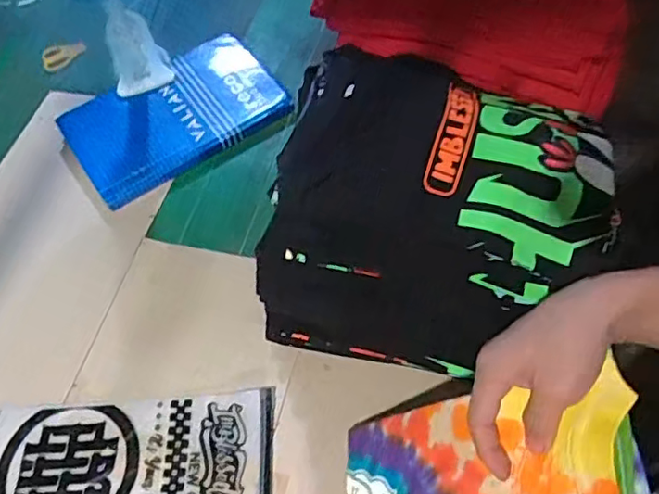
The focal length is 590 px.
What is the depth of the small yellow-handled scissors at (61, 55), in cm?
92.1
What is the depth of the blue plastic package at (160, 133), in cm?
79.5
